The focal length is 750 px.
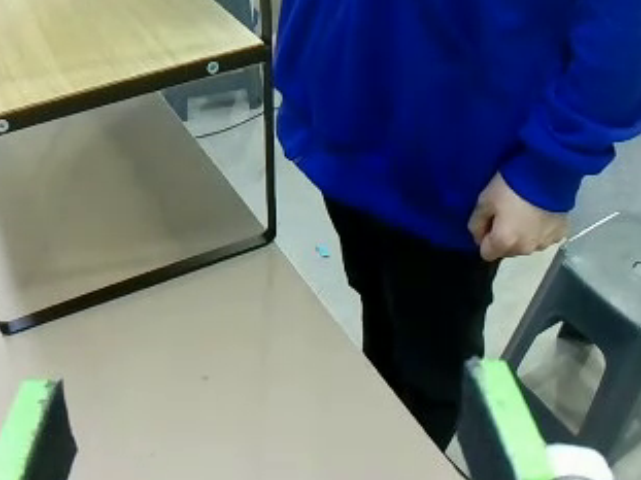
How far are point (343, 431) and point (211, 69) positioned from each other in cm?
22.9

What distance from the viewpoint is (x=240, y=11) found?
2.21 metres

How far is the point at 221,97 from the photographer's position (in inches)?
93.41

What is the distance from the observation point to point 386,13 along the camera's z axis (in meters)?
0.62

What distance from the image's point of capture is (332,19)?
0.68 meters

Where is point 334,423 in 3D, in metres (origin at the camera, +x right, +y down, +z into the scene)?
(0.010, 0.109, 0.434)

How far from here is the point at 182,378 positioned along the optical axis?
0.45 meters

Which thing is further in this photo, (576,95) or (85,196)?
(85,196)

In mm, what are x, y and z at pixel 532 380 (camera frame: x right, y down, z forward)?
(439, 290, 1472)

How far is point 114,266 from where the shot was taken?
20.65 inches

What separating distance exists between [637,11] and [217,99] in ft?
6.57

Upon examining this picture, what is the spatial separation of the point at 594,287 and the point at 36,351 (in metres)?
0.93

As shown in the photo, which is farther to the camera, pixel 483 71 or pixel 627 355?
pixel 627 355

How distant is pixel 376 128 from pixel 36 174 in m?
0.32

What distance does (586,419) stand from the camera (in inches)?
49.36

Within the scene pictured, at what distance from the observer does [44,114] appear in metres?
0.39

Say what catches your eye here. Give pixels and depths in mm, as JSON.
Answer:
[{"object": "grey stool", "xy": [625, 283], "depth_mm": 1150}, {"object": "shelf", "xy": [71, 13], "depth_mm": 472}]

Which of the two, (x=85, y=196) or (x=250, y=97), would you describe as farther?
(x=250, y=97)
